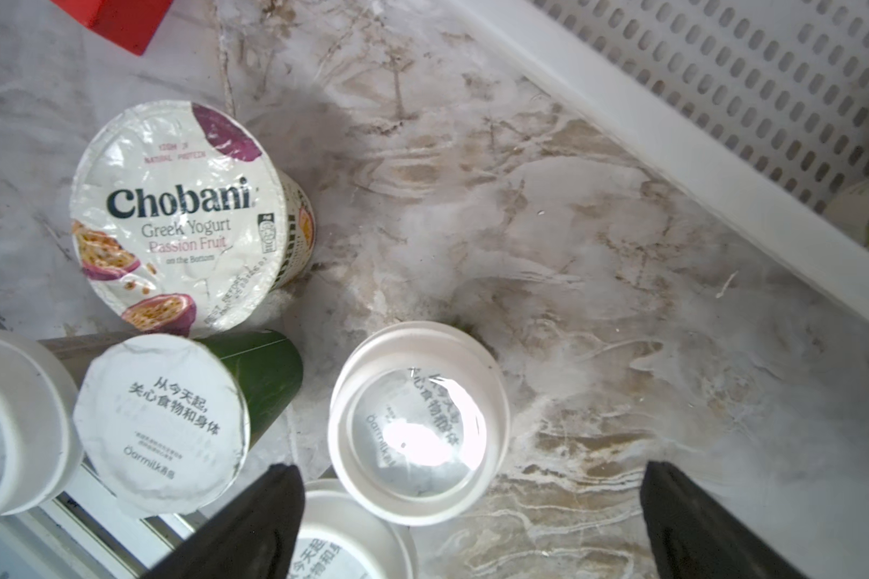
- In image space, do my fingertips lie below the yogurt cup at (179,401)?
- Yes.
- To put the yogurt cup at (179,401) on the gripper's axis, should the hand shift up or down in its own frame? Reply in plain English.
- In the end effector's frame, the vertical direction toward the yogurt cup at (179,401) is down.
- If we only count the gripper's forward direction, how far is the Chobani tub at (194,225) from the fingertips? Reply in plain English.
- In the pointing direction, the distance still to close between the jaws and the Chobani tub at (194,225) is 87 mm.
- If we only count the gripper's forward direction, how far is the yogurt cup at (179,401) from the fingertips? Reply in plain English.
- In the pointing direction, the distance still to close between the jaws and the yogurt cup at (179,401) is 50 mm.
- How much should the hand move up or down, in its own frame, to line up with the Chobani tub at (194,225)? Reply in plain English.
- The TCP, moving up or down in the gripper's frame to center on the Chobani tub at (194,225), needs to go 36 mm up.
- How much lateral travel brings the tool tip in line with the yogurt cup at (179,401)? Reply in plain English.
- Laterally, the yogurt cup at (179,401) lies away from the gripper tips by 125 mm to the left.
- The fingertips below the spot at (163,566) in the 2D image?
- No.
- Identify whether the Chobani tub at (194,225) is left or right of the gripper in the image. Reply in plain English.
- Aligning the TCP with the Chobani tub at (194,225) requires a shift to the left.
